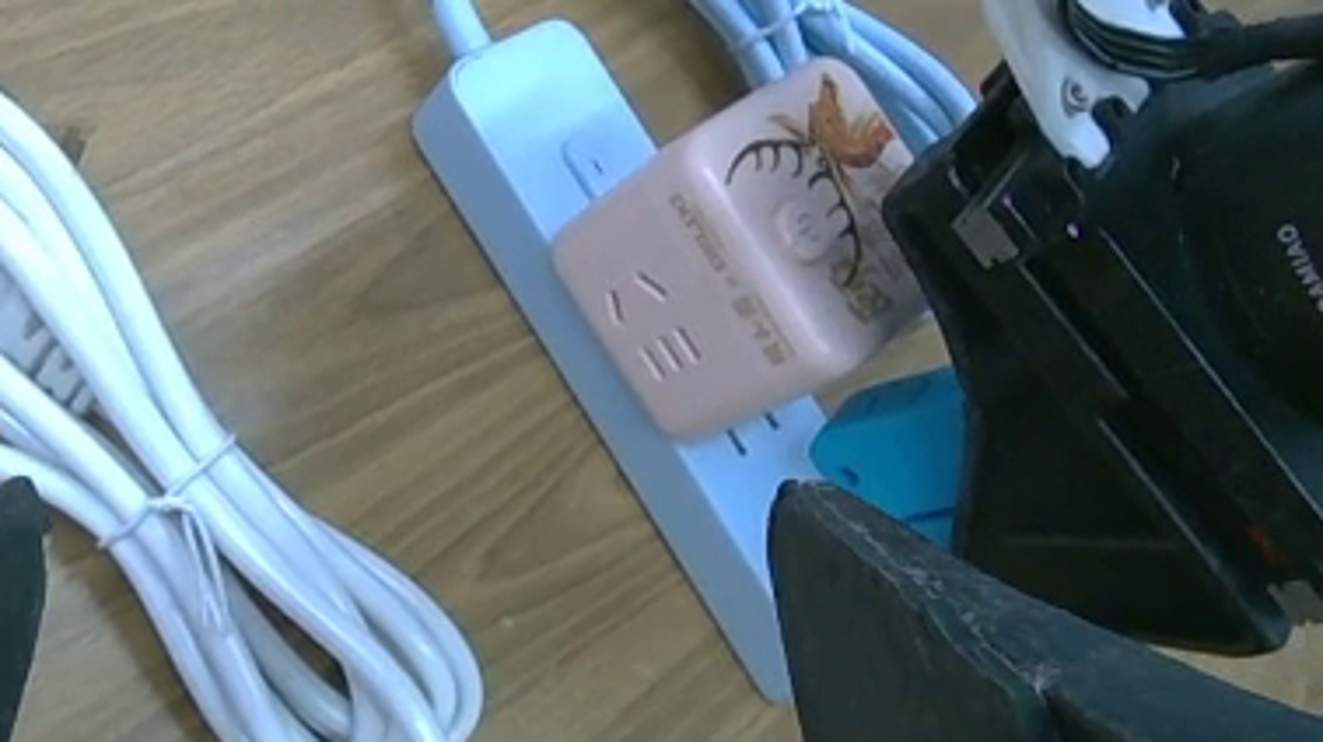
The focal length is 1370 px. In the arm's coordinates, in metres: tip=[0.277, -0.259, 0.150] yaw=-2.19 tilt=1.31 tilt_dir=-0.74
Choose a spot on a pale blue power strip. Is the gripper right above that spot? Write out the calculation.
Pale blue power strip: pixel (537, 148)
Spot straight below the gripper: (117, 691)
Error right in the picture ~ 0.077 m
Error up in the picture ~ 0.124 m
Picture right, in the arm's axes = (cos(yaw), sin(yaw)) = (cos(-2.19), sin(-2.19)) = (-0.580, -0.814)
Picture up, in the arm's axes = (-sin(yaw), cos(yaw)) = (0.814, -0.580)
Move = error right * picture right + error up * picture up = 0.077 * (-0.580, -0.814) + 0.124 * (0.814, -0.580) = (0.056, -0.135) m
Goal = tip + move = (0.277, -0.259) + (0.056, -0.135) = (0.333, -0.394) m
Length of the move = sqrt(0.056**2 + (-0.135)**2) = 0.146 m
Lined up (within 0.02 m)? 0.146 >= 0.02, so no
